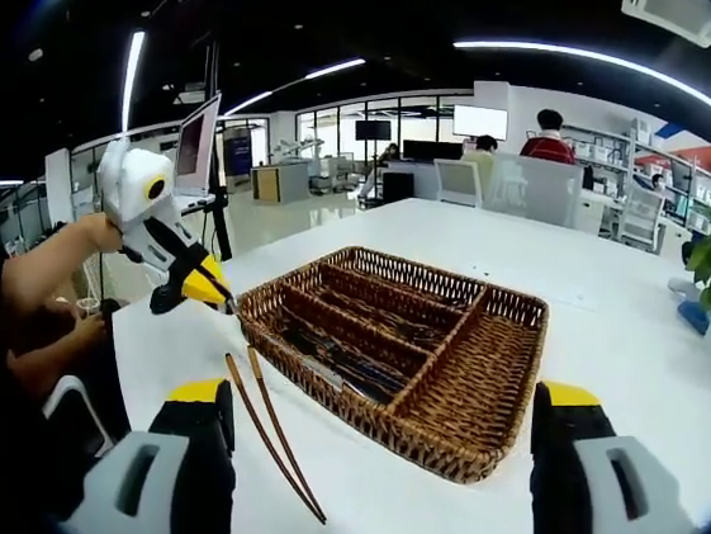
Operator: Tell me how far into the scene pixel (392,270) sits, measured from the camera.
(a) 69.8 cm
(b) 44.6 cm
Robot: (b) 44.6 cm
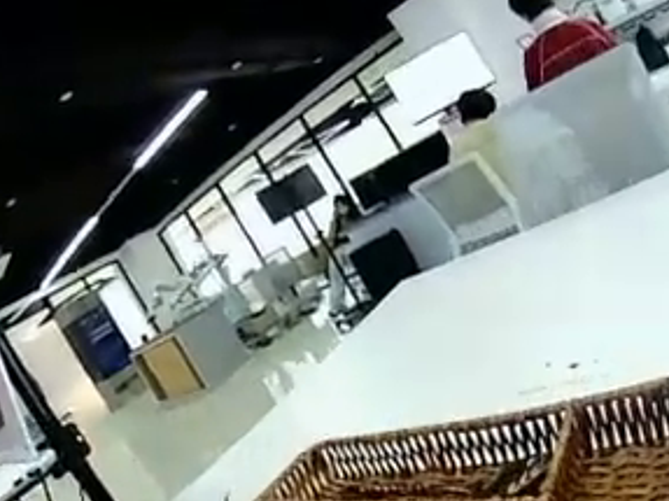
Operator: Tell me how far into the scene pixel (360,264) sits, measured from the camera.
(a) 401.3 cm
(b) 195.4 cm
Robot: (a) 401.3 cm
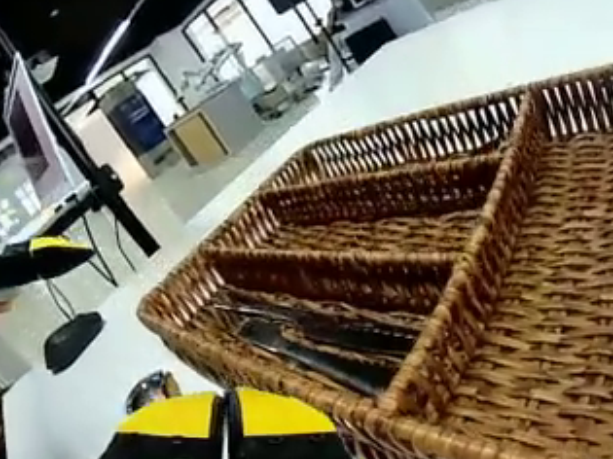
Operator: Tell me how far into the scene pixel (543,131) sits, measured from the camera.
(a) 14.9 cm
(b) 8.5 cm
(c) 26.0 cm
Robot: (c) 26.0 cm
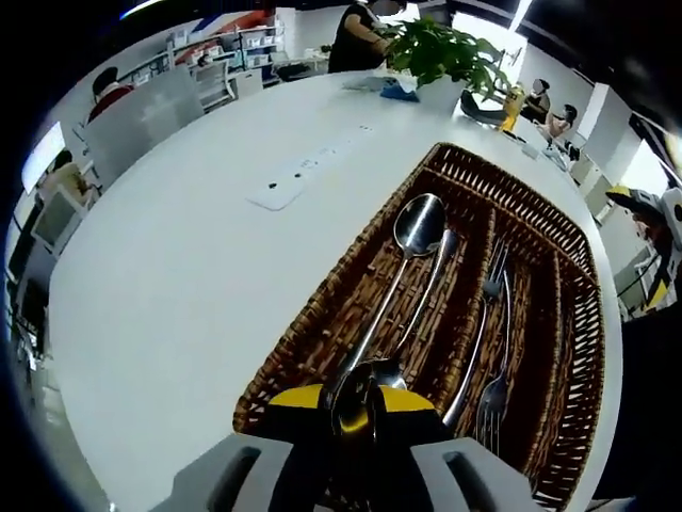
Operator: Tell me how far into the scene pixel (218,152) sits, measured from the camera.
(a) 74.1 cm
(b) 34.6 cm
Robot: (b) 34.6 cm
